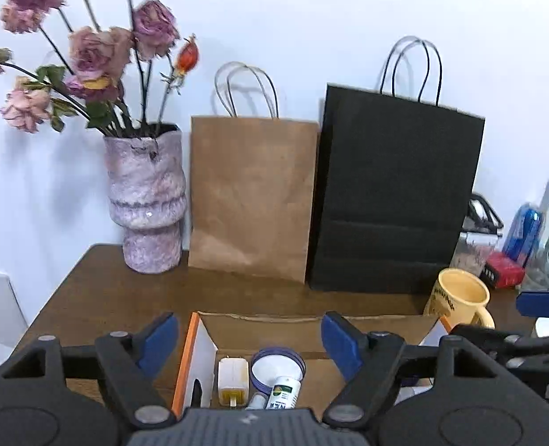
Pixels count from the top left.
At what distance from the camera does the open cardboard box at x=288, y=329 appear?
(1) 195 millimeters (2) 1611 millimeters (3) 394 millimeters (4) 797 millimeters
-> 3
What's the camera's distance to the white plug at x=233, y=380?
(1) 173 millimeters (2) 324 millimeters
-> 2
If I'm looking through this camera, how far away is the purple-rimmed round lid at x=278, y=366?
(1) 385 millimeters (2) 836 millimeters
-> 1
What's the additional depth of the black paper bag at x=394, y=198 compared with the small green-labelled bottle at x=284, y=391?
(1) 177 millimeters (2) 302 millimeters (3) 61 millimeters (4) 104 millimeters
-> 1
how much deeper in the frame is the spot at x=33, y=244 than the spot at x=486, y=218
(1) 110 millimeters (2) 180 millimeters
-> 1
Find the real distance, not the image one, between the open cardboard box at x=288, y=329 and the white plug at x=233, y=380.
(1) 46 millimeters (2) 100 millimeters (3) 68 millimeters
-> 2
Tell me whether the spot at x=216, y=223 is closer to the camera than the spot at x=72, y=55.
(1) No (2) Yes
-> 1
